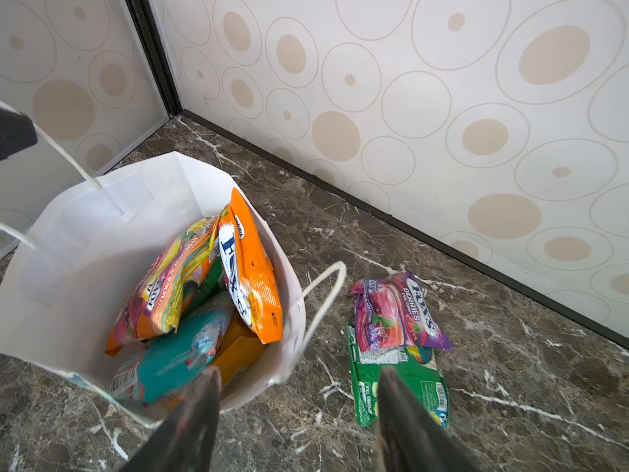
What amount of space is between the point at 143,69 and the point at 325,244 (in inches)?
21.76

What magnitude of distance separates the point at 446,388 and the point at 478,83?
40.9 centimetres

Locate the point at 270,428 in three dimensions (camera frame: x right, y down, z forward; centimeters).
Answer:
(-6.4, 25.7, 37.5)

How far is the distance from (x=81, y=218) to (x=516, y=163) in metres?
0.551

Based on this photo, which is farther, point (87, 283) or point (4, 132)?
point (87, 283)

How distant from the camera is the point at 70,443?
33.1 centimetres

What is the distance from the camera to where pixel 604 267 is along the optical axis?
473mm

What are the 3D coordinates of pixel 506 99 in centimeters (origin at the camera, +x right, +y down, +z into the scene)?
(25.3, -17.0, 36.5)

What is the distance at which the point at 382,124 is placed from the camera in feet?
1.540

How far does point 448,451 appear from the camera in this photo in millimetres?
64

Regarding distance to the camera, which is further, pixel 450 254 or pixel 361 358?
pixel 450 254

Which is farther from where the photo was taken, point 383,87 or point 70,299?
point 383,87

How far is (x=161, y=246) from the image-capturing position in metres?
0.282

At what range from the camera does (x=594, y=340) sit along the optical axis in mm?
513

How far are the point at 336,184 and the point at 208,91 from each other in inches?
14.21

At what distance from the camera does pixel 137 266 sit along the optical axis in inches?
10.54

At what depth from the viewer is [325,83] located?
461 millimetres

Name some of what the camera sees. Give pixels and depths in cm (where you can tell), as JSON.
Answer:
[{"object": "purple packet", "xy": [395, 315], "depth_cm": 42.7}, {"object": "loose white cord handle", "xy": [313, 324]}, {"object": "green packet", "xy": [364, 384], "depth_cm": 39.5}]
